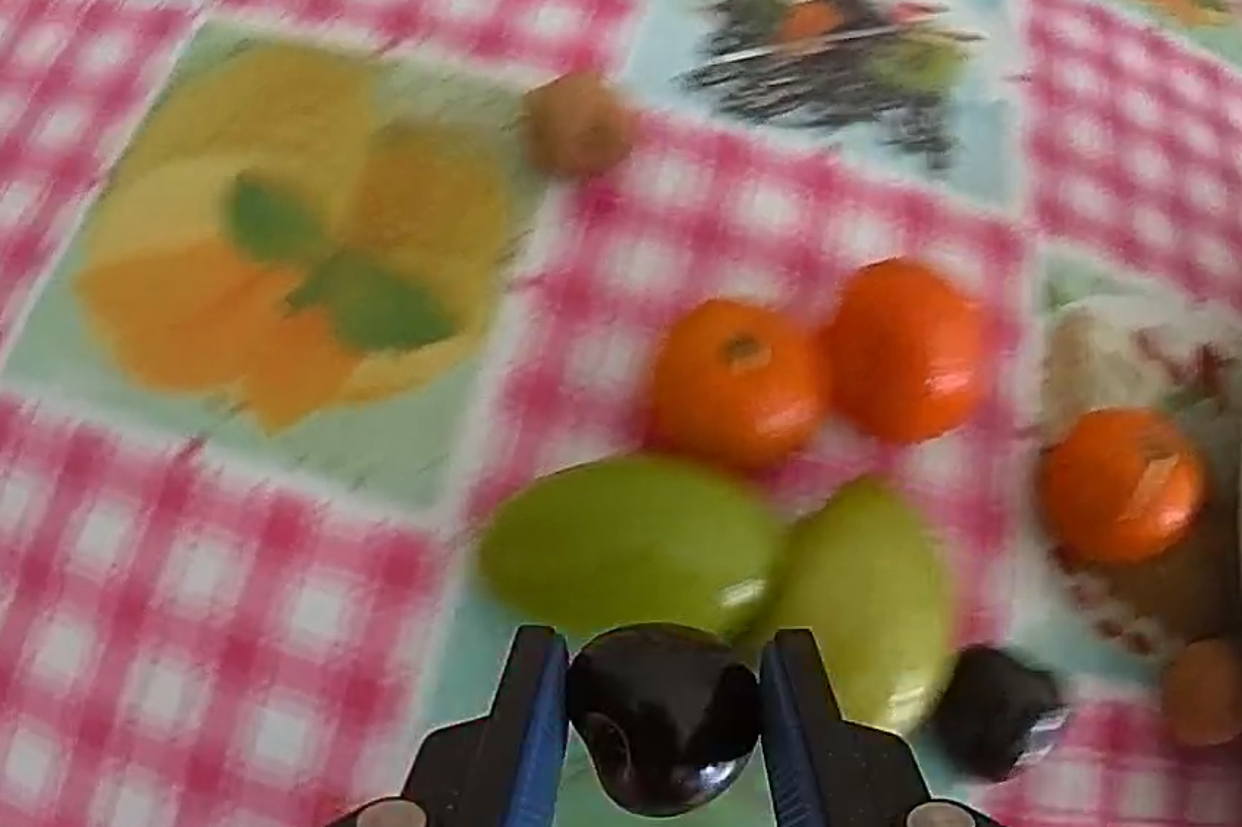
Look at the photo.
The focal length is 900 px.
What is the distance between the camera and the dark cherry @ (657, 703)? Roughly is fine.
11 centimeters
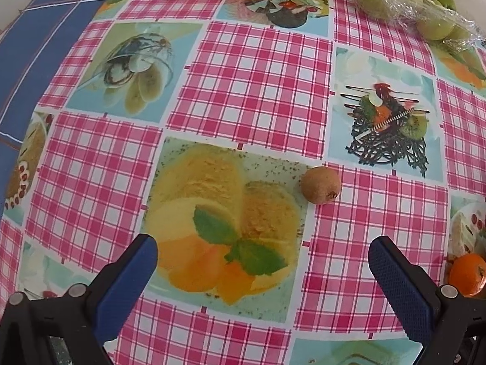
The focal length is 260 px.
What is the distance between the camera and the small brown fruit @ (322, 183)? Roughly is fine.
16 centimeters
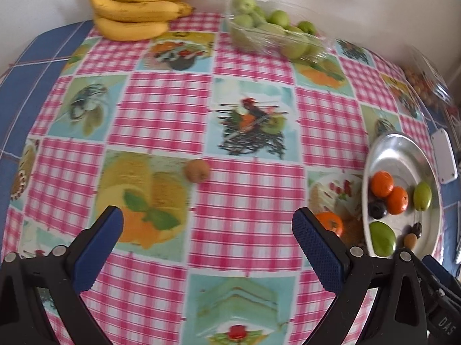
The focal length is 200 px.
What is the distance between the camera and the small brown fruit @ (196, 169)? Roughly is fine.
20 centimeters
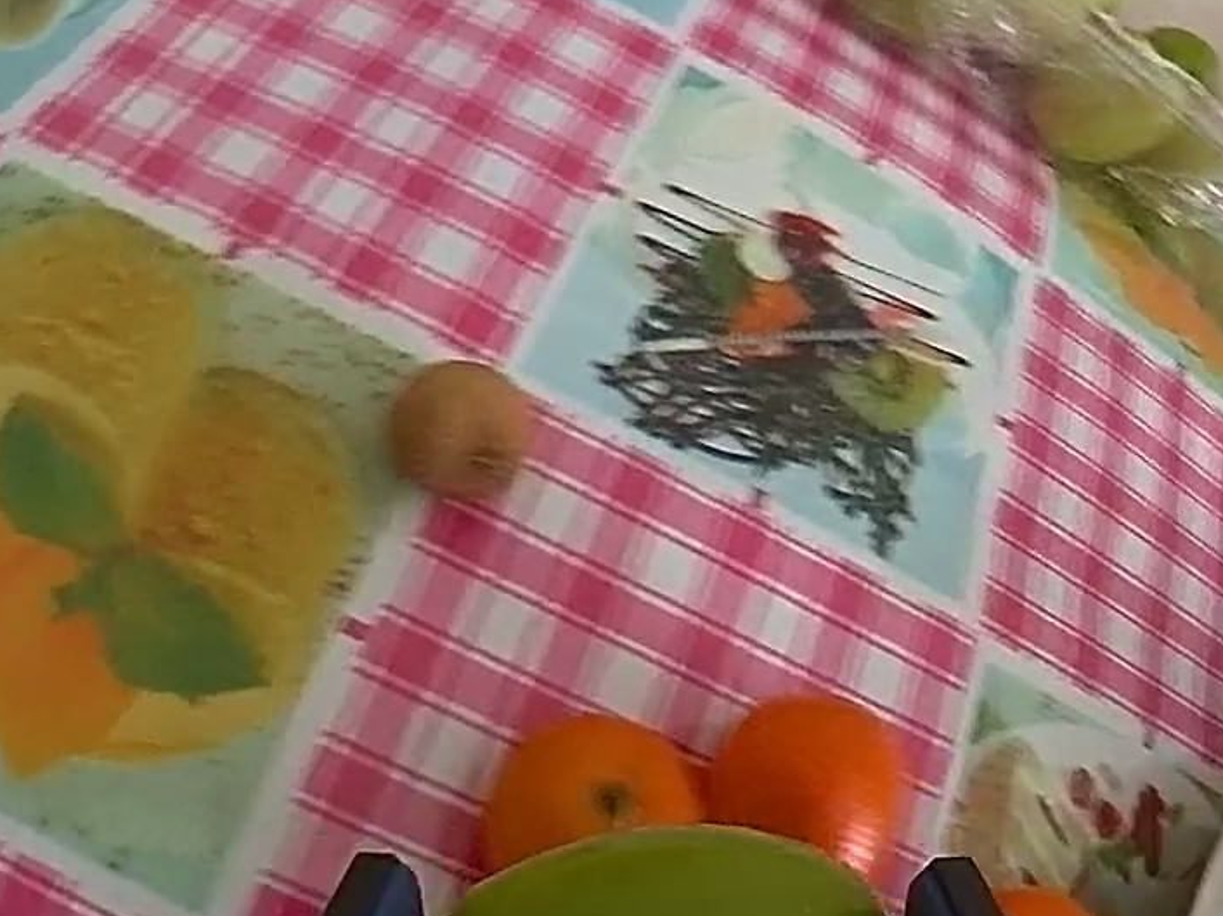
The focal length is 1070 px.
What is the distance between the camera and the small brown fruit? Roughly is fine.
18 centimeters
